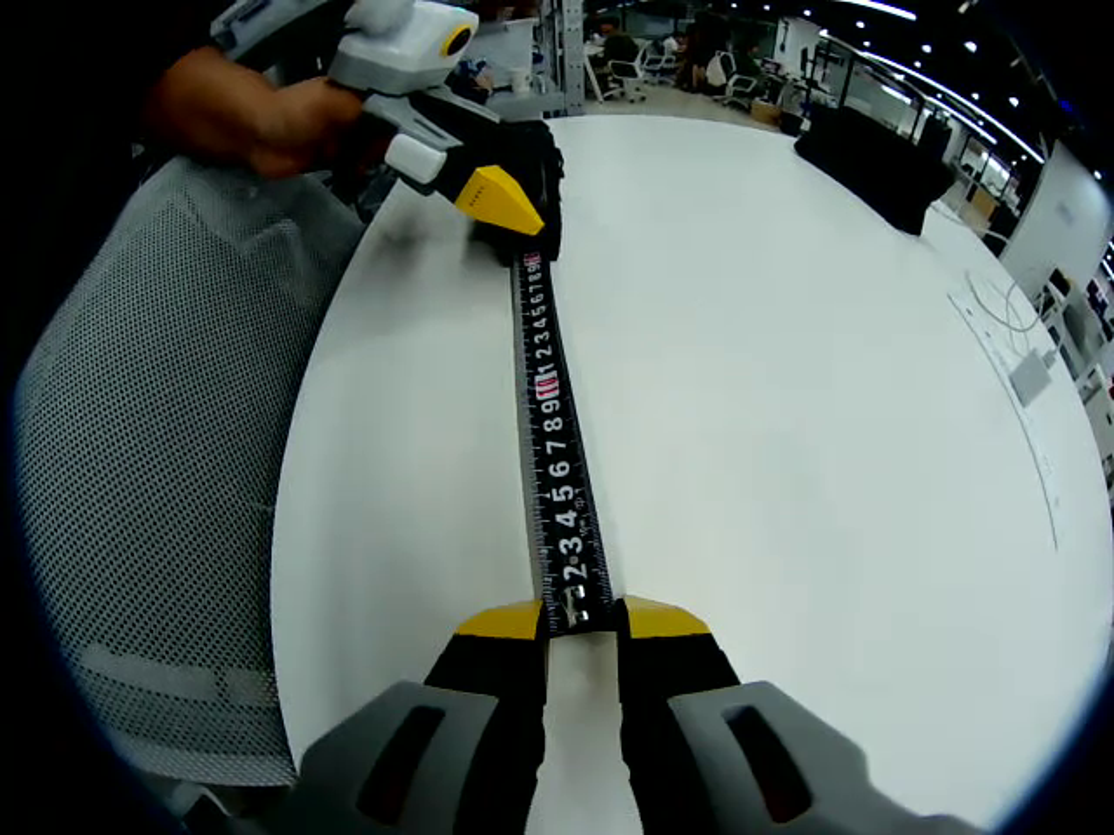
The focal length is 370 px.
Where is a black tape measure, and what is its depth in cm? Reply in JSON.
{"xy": [566, 547], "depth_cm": 12.5}
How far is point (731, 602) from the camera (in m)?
0.122
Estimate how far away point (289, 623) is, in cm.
11.8
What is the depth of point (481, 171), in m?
0.156
